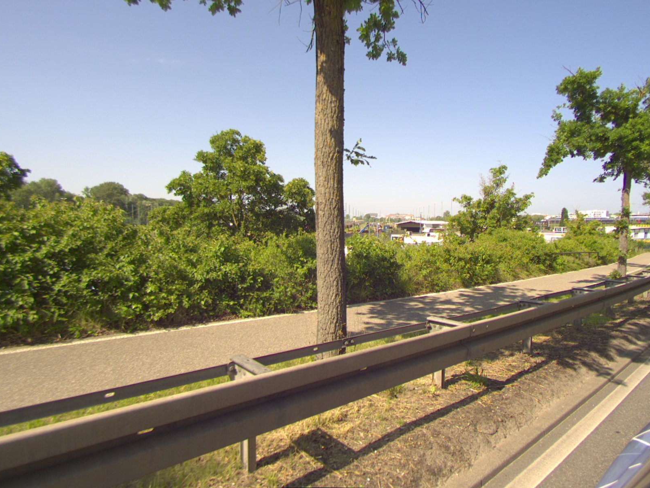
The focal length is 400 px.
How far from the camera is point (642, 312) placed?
769cm

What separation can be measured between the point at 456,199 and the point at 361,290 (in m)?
14.6

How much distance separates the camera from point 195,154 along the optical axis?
1256 centimetres

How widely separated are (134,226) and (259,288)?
2.26 meters

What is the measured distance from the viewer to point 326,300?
300 inches

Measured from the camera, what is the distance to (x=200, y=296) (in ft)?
19.6

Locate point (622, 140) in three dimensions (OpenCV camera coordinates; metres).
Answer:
(8.01, -2.69, 10.90)

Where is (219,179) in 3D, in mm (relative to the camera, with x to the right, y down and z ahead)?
(-3957, -2311, 14996)

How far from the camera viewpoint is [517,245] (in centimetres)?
1523

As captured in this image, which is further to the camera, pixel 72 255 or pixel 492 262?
pixel 492 262

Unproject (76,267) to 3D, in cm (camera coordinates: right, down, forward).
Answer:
(-331, 30, 535)

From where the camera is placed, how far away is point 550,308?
8.27 meters

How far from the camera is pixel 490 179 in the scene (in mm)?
21010

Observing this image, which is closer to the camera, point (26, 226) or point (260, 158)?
point (26, 226)

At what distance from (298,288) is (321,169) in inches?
154

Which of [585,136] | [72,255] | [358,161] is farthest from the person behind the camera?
[585,136]

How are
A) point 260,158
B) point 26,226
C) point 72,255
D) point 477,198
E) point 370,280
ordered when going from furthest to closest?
point 477,198
point 260,158
point 370,280
point 72,255
point 26,226

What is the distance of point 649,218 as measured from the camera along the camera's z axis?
4806 centimetres

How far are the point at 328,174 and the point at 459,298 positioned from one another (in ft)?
21.8

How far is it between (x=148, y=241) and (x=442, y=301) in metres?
5.99

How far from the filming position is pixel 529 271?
14354 millimetres

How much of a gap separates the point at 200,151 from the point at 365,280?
744cm

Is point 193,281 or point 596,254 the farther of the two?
point 596,254
